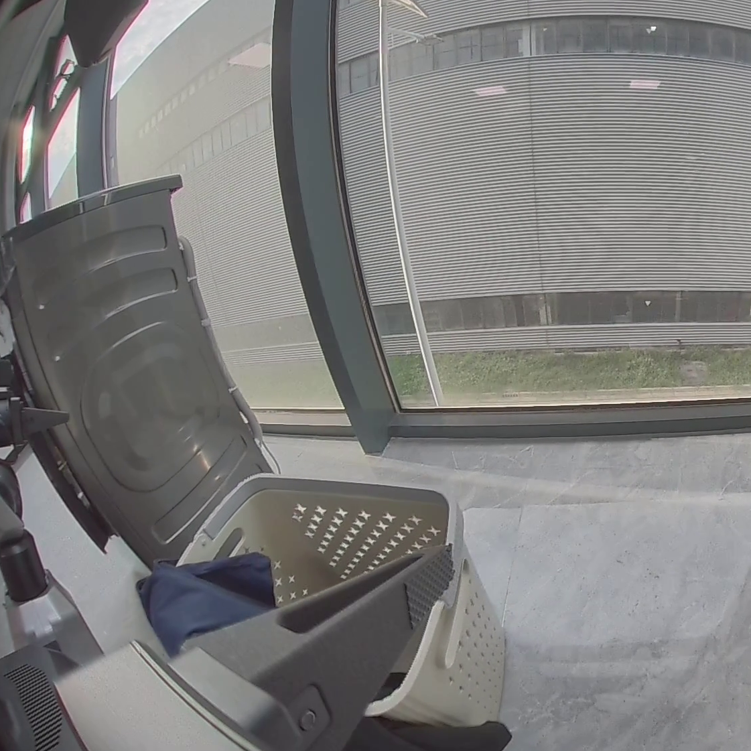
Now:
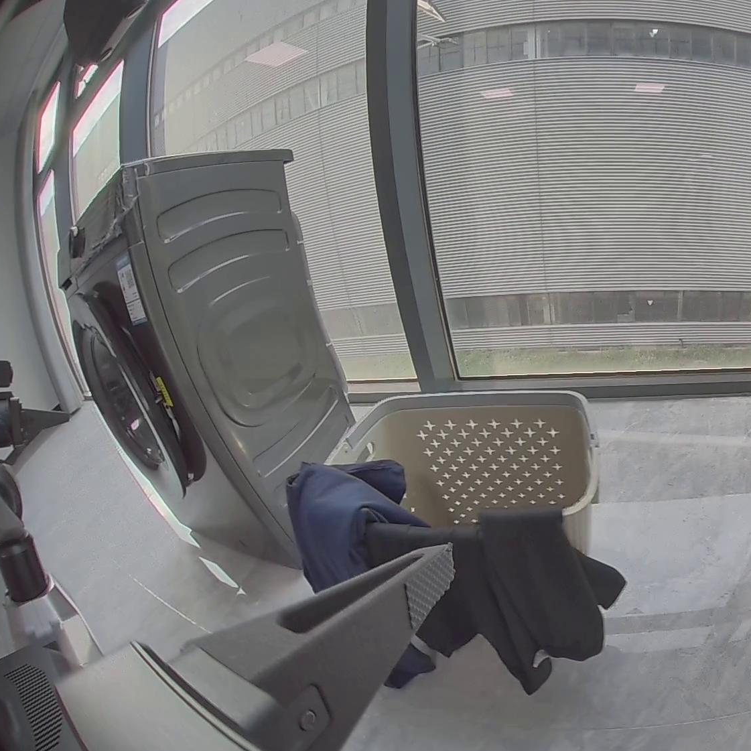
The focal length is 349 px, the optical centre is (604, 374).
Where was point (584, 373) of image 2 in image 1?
[544, 405]
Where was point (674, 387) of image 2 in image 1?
[642, 424]
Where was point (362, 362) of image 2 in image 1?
[303, 391]
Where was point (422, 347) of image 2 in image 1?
[347, 382]
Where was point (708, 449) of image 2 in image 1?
[674, 510]
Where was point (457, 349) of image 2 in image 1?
[396, 378]
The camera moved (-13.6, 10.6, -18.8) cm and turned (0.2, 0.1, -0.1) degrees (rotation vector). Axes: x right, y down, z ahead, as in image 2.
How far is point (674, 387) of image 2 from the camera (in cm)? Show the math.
Same point in image 1: (642, 424)
Lens distortion: small
Without the rotation = (642, 424) rotated by (-0.2, -0.1, 0.1) degrees = (641, 425)
Disparity in y = 425 - 387 = 38 px
Pixels from centre = 425 - 374 = 51 px
Depth = (focal length * move down - pixels from centre * move ahead) / disparity = (349 * 10.6 - 51 * (-18.8)) / 38 = (3699.4 - (-958.8)) / 38 = 4658.2 / 38 = 122.6 cm
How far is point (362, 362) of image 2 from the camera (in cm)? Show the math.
Same point in image 1: (303, 391)
Lens distortion: too large to triangulate
Estimated depth ~ 118.0 cm
